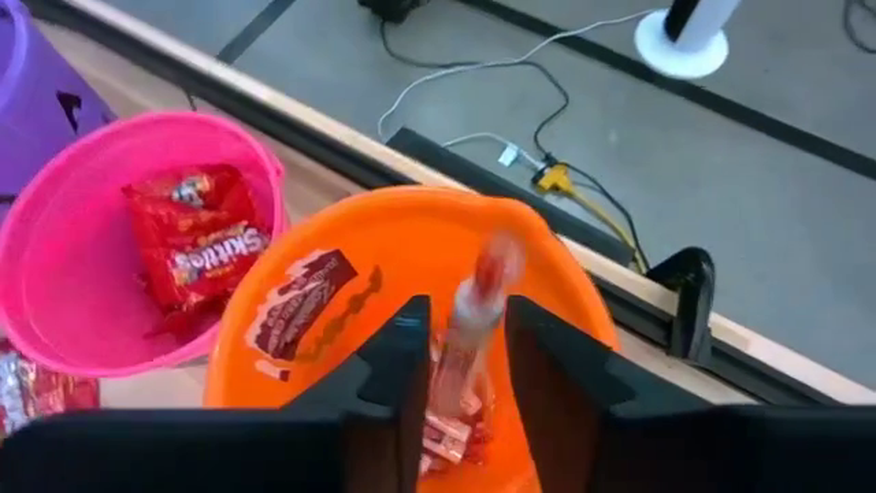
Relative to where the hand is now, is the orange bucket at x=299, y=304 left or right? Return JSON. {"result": "left"}
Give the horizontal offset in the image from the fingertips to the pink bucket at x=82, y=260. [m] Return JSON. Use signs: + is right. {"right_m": -0.220}
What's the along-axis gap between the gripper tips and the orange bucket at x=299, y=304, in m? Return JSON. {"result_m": 0.101}
